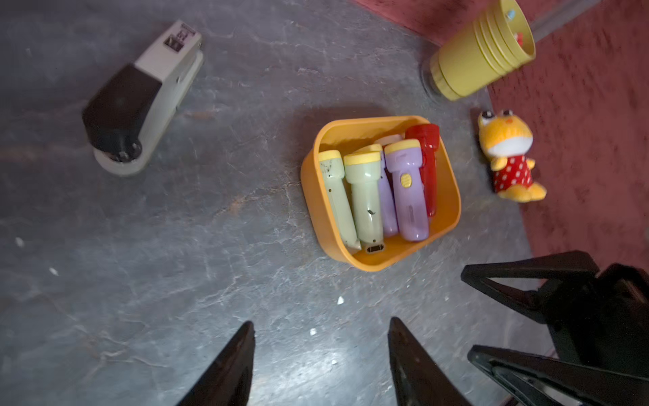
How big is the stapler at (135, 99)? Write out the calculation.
Real size ≈ 14.8 cm
Opposite edges: (100, 165), (179, 20)
Size in pixels = √((179 − 100)² + (165 − 20)²) = 165 px
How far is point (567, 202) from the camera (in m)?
0.57
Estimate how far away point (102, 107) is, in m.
0.16
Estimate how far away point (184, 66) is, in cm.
22.9
